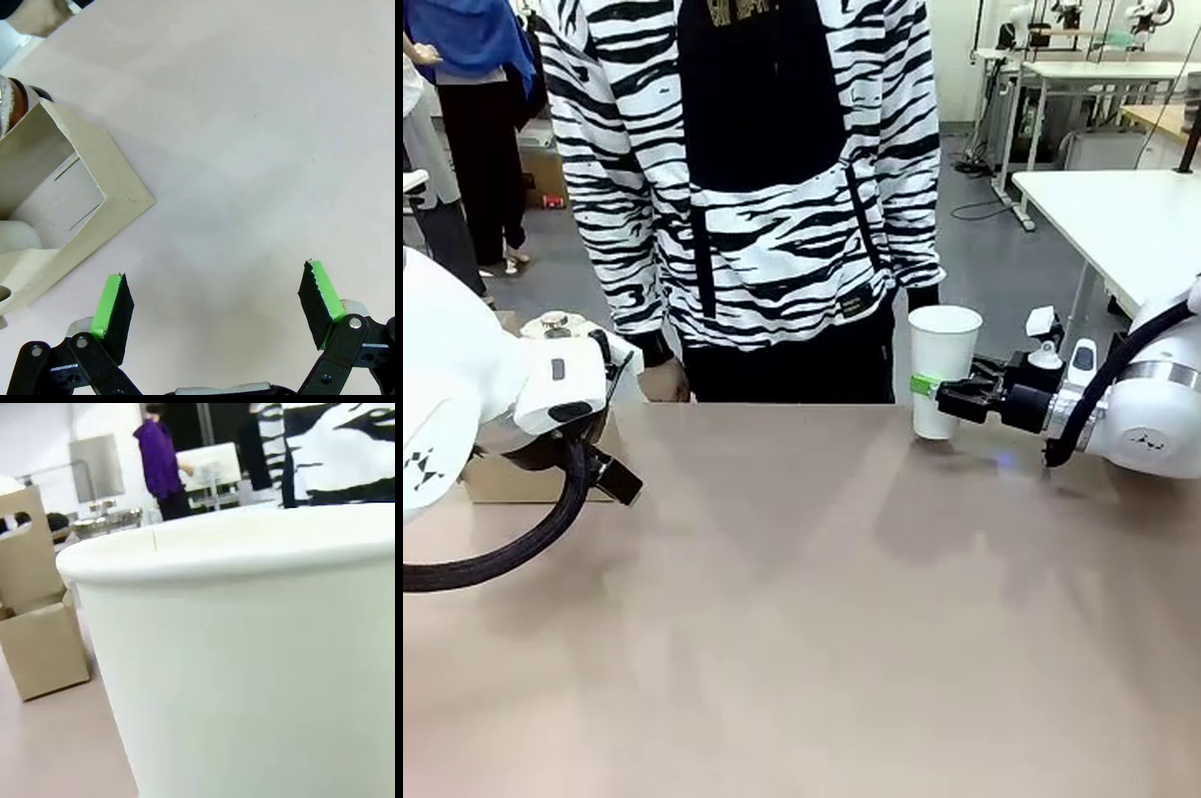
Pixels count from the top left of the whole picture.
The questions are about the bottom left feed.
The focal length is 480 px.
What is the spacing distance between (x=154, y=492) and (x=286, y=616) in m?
4.342

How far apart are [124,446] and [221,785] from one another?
6552 millimetres

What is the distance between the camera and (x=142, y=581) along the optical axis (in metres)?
0.068

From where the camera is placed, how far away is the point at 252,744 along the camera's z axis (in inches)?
2.82

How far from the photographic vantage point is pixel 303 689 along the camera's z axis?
67 mm

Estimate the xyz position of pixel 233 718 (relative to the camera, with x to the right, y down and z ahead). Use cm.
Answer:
(0.5, 1.8, 7.1)

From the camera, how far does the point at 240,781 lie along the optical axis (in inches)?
2.94

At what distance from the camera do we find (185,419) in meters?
6.234

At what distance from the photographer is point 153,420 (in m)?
4.216

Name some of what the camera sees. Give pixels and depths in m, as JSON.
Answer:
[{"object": "cup", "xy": [281, 694], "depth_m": 0.068}]

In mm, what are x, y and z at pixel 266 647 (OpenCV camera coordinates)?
(9, 6, 66)

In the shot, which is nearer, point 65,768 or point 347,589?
point 347,589

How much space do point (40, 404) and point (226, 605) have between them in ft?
21.894

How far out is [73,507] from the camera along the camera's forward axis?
6.158 m

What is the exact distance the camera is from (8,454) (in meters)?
5.849

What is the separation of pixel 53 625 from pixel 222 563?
1.558 ft

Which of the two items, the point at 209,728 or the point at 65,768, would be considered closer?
the point at 209,728

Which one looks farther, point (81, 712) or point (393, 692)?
point (81, 712)
